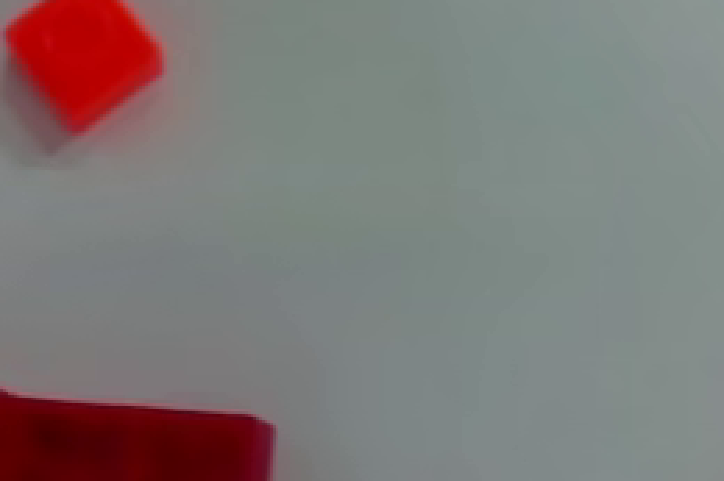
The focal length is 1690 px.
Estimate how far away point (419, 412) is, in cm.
21.6
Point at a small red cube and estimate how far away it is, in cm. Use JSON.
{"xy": [87, 51], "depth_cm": 22.2}
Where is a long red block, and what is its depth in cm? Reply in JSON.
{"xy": [62, 460], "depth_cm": 20.8}
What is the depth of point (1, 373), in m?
0.220
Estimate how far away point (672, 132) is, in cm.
22.5
